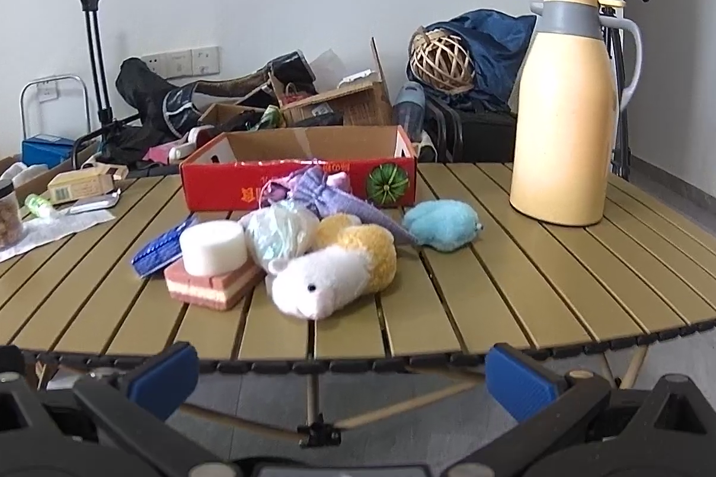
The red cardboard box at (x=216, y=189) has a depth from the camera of 0.599 m.
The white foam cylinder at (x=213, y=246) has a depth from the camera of 0.373 m.
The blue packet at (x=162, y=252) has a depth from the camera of 0.424 m.
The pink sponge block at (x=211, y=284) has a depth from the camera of 0.378 m.
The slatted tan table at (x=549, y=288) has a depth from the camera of 0.401 m.
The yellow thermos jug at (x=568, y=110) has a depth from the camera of 0.478 m.
